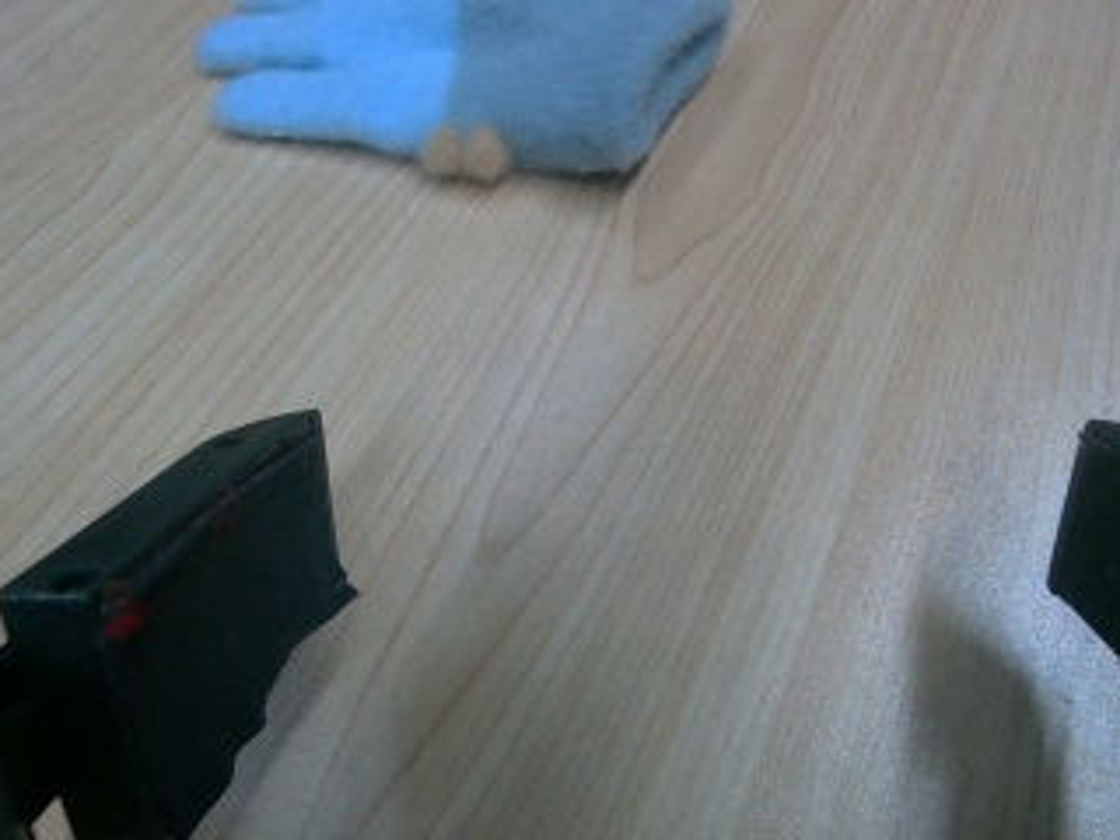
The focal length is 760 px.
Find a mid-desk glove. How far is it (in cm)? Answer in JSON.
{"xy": [477, 82], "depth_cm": 15.9}
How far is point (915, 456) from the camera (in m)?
0.12
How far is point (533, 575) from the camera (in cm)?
11.3
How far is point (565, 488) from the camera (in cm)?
12.1
